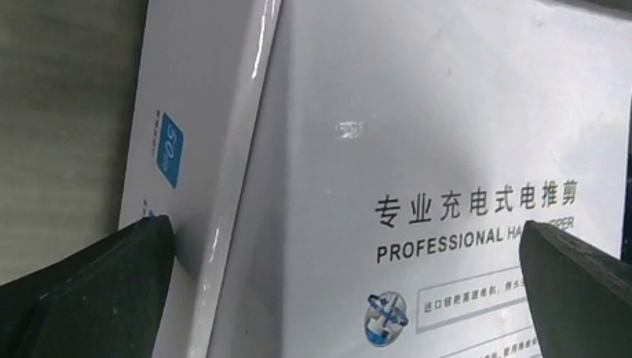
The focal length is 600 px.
Estimate how far the point at (293, 165) lies from the carton at (434, 99) in the physical scene. Report lengths in millimeters. Reply in plain English. Answer: A string stretched from the carton at (434, 99) to the point at (293, 165) would measure 42 millimeters.
quick check: the point at (247, 152) or the point at (103, 233) closer to cam? Reply in plain English. Answer: Of the point at (247, 152) and the point at (103, 233), the camera is closer to the point at (247, 152).
Next, the distance between the point at (423, 58) and the point at (247, 152). Report lengths in millimeters. Reply in plain English. Answer: A straight line from the point at (423, 58) to the point at (247, 152) would be 47 millimeters long.
what is distance of the point at (537, 148) to the camera
Report lengths in millimeters. Reply in plain English. Answer: The photo places the point at (537, 148) at a depth of 169 millimeters.
